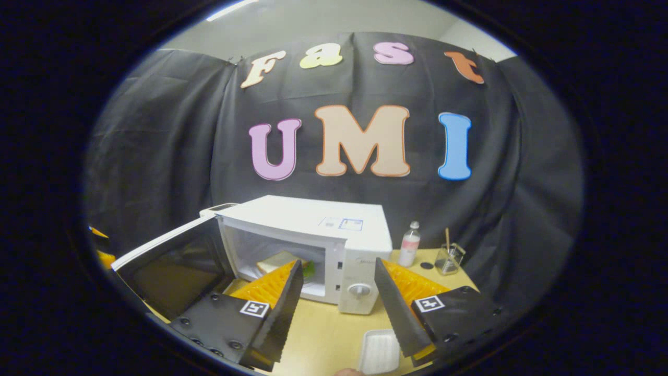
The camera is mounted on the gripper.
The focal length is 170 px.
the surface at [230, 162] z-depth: 76.6 centimetres
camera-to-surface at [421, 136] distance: 55.7 centimetres
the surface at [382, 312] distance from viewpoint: 32.5 centimetres
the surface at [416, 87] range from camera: 51.1 centimetres
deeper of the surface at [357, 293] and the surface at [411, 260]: the surface at [411, 260]
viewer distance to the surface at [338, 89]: 59.1 centimetres
